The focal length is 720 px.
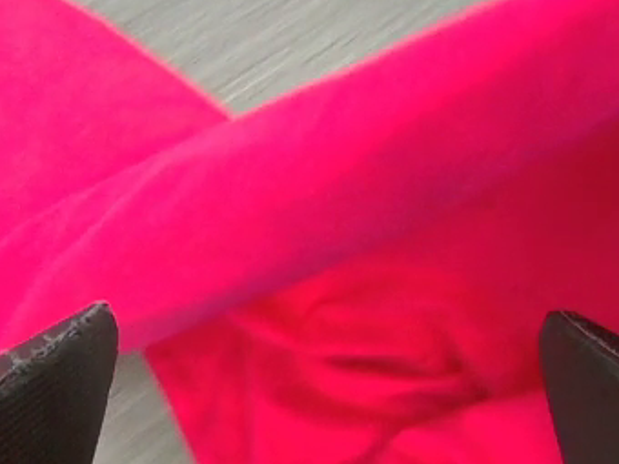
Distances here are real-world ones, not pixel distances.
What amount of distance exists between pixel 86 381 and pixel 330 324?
0.632 ft

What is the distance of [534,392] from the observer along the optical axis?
1.013 ft

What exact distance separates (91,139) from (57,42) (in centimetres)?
6.7

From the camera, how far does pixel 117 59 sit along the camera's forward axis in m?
0.401

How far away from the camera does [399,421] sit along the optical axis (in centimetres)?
31.0

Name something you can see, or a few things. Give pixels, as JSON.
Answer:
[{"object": "shirt", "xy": [496, 166]}]

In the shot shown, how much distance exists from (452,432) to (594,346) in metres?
0.194

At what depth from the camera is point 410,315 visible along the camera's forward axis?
316 mm

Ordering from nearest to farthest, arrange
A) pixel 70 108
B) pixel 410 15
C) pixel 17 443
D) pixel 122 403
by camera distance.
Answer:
pixel 17 443 < pixel 122 403 < pixel 70 108 < pixel 410 15

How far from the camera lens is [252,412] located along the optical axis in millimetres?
316

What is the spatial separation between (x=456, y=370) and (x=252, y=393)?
9.1cm

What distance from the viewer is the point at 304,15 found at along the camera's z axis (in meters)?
0.420

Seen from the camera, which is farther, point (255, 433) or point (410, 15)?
point (410, 15)

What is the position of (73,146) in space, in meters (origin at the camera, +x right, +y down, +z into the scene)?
(-0.122, -0.044, 0.379)

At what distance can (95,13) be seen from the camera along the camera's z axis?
0.427 m

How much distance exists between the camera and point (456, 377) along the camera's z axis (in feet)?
1.026

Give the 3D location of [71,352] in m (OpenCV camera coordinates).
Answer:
(-0.041, 0.021, 0.127)

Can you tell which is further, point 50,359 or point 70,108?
point 70,108
